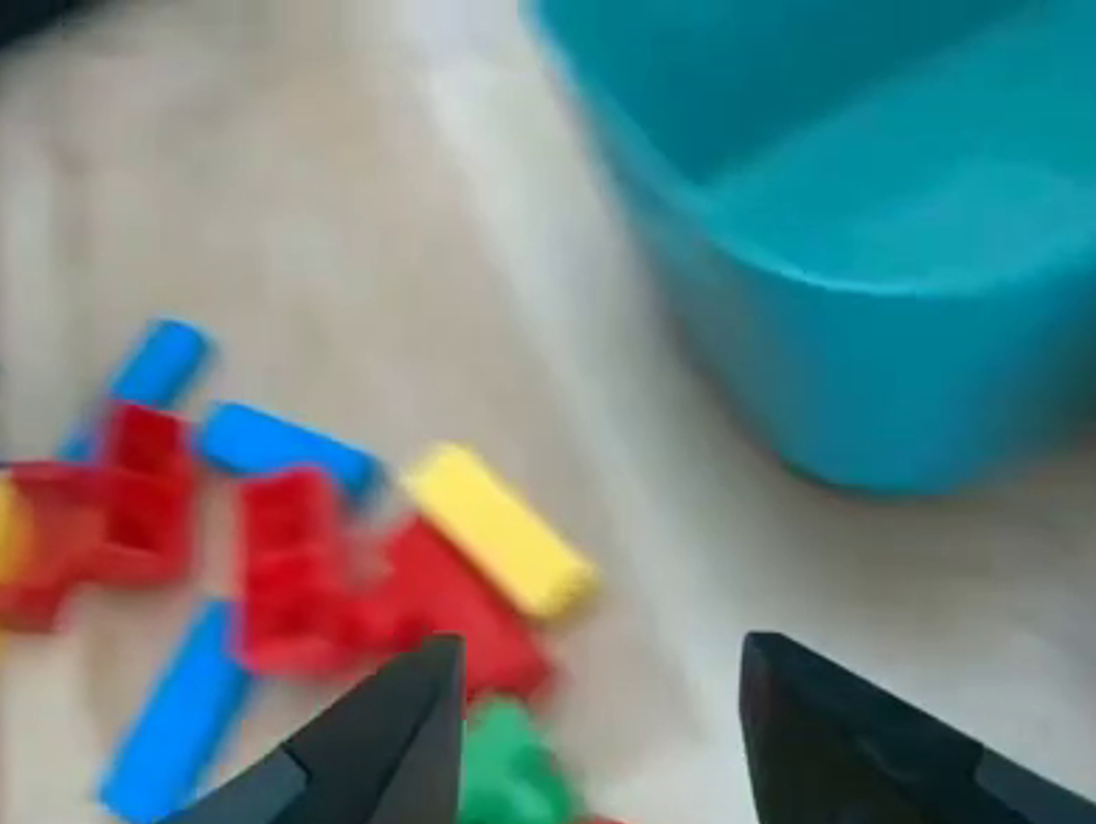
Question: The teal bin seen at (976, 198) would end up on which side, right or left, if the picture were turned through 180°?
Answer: left

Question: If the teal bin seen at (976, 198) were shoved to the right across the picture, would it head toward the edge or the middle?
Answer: the edge

